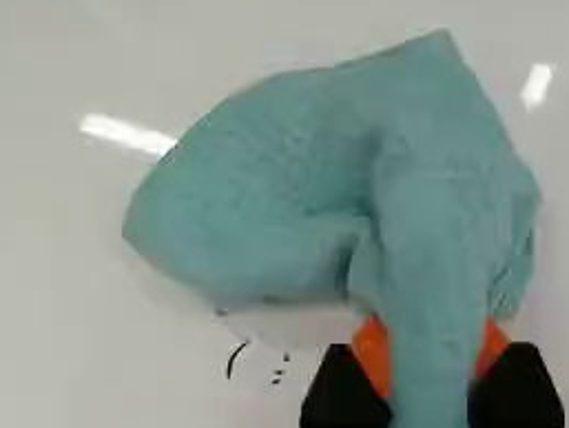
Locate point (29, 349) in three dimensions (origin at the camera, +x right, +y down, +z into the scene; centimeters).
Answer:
(-9.6, 5.4, 23.6)

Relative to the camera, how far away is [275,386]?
0.671 ft

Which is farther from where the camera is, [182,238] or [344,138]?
[182,238]

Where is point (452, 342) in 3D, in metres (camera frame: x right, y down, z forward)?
(0.042, 0.033, 0.127)

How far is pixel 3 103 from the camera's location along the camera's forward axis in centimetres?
30.5

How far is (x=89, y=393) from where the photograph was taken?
0.221m

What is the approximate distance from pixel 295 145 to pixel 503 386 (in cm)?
12.1

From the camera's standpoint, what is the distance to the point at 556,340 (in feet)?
0.605

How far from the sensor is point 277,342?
8.36 inches

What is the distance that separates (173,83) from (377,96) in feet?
0.423

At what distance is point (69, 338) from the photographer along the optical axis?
23.5 centimetres

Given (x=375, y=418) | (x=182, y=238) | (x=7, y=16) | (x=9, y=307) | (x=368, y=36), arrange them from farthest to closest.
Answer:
(x=7, y=16) → (x=368, y=36) → (x=9, y=307) → (x=182, y=238) → (x=375, y=418)

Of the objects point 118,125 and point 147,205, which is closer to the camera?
point 147,205

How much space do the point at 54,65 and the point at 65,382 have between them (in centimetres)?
16.6

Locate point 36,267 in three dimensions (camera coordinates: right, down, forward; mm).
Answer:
(-100, 23, 254)

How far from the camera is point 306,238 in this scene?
0.647ft

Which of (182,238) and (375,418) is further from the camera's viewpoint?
(182,238)

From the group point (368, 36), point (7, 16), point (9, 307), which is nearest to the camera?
point (9, 307)

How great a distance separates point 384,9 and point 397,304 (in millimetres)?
201

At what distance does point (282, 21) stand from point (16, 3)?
149mm

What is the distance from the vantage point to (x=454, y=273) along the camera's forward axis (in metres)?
0.135

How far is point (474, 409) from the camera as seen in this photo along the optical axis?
0.122m

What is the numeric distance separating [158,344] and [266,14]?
179 millimetres
